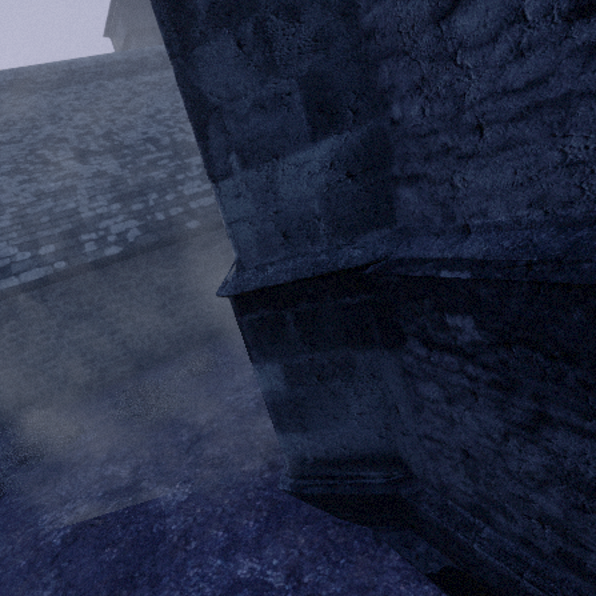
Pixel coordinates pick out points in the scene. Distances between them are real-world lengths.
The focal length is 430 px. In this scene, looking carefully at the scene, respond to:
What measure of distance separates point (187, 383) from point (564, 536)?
7.44 metres

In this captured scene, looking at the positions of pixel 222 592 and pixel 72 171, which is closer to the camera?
pixel 222 592

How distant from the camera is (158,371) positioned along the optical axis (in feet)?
33.0

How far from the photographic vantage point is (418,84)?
2.65 m

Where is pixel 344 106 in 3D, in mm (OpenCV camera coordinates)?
(296, -1251, 3051)

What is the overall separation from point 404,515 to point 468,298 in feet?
7.36

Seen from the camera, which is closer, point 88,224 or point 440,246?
point 440,246

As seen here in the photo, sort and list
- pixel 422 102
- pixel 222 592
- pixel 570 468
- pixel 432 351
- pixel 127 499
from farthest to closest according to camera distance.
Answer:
pixel 127 499 → pixel 222 592 → pixel 432 351 → pixel 422 102 → pixel 570 468

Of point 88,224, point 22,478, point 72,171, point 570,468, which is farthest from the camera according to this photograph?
point 72,171

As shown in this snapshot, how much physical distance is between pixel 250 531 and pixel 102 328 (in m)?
7.21

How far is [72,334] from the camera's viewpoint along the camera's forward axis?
31.1 ft

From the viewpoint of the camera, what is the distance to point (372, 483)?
12.4 feet

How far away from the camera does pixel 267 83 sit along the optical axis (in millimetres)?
3139

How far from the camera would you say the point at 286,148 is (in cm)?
324

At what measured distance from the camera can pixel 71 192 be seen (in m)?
10.8

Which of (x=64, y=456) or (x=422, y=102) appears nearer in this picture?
(x=422, y=102)

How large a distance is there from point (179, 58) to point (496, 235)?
250 cm

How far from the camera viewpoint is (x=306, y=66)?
304 cm

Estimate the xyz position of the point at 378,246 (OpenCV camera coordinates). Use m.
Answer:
(0.56, -0.35, 3.18)

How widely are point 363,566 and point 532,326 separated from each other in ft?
8.38

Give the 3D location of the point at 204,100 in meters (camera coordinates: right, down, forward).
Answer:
(-0.70, -1.42, 3.29)

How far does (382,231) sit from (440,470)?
1.86 meters

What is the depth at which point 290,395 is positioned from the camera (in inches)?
149
